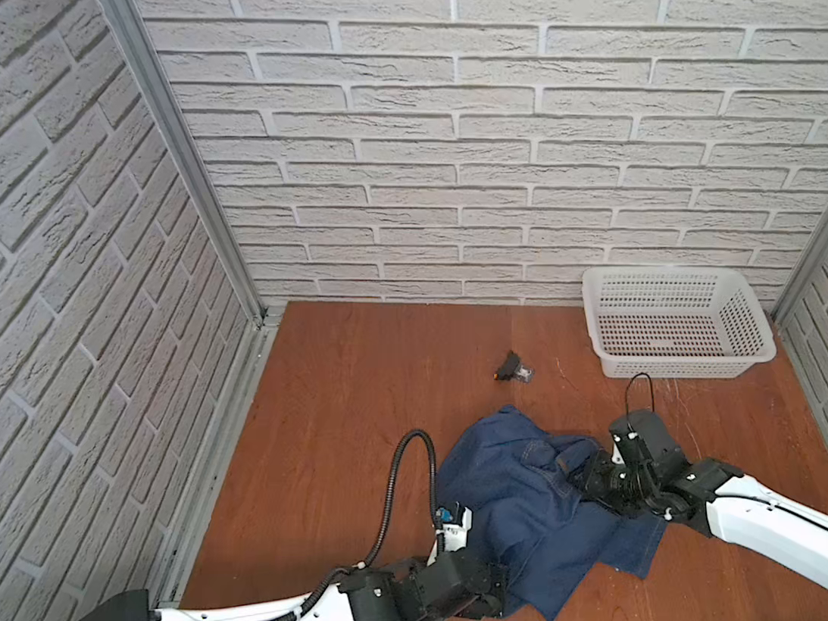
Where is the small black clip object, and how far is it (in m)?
(510, 369), 1.119 m
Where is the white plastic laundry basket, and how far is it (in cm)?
(700, 323), 123.3 cm
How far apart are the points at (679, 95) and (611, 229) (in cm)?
28.1
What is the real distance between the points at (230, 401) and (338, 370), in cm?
23.0
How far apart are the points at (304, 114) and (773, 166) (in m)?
0.848
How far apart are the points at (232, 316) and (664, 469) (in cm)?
96.6
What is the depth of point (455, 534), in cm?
74.1
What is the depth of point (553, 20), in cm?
82.1
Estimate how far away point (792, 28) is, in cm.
83.5
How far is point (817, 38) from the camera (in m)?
0.847
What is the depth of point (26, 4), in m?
0.645
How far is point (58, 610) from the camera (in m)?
0.702
